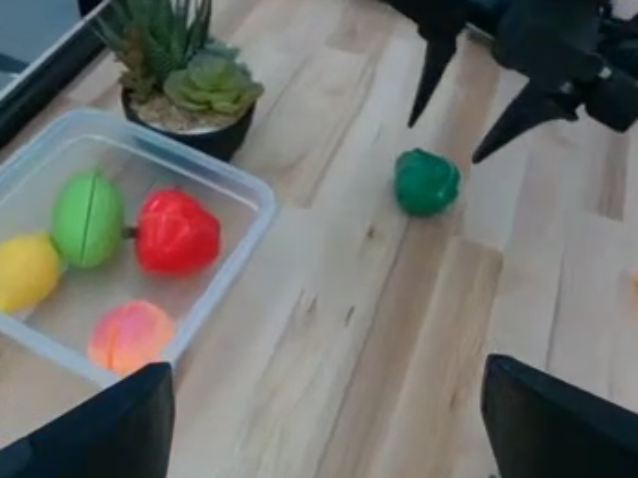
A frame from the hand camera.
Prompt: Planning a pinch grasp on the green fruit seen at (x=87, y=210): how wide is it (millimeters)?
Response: 47 millimeters.

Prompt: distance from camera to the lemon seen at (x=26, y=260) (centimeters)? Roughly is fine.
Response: 38 centimeters.

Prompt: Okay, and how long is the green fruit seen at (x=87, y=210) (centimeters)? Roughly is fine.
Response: 7 centimeters.

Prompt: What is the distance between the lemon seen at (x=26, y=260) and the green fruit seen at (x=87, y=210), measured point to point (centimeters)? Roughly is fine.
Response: 5 centimeters.

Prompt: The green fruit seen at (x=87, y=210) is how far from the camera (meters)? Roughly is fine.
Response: 0.39 meters.

